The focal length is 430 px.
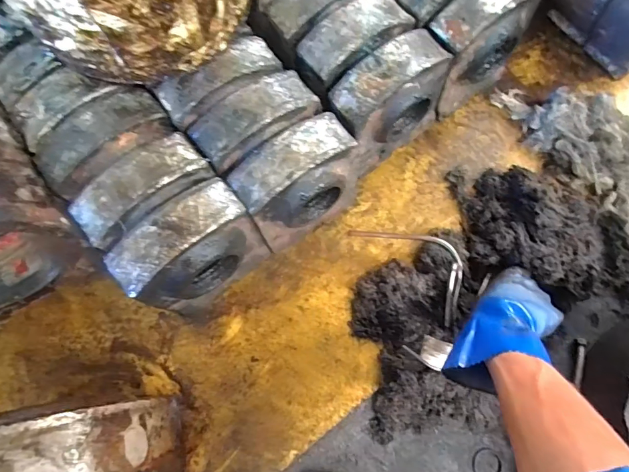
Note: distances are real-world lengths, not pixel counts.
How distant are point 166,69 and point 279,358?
0.406 m

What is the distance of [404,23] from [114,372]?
635mm

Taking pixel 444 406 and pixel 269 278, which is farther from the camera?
pixel 269 278

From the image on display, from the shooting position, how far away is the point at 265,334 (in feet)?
2.094

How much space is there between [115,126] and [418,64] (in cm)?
37.9

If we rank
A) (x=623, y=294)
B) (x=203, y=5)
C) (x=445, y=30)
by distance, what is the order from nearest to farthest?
(x=203, y=5) < (x=445, y=30) < (x=623, y=294)

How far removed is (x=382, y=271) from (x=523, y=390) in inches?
11.47

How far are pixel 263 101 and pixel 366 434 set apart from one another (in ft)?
1.520

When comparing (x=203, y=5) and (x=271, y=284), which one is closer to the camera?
(x=203, y=5)

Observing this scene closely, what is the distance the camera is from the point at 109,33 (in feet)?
1.514

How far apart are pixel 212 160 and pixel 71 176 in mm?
168

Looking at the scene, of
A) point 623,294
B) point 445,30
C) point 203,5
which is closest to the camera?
point 203,5

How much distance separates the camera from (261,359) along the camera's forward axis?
24.55 inches

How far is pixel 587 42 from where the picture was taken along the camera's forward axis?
2.341 feet

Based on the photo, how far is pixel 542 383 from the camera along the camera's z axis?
1.228ft

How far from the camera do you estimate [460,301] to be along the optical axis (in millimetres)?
609

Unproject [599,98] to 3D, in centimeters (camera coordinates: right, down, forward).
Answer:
(44.8, -21.6, 64.0)

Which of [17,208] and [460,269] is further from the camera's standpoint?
[460,269]

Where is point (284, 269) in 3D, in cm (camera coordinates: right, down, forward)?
(-4.5, 5.1, 66.4)

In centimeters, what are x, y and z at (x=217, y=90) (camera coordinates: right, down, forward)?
(-12.0, -18.2, 54.9)

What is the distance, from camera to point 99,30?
0.457 meters

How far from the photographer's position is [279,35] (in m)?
0.601

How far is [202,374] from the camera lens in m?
0.629
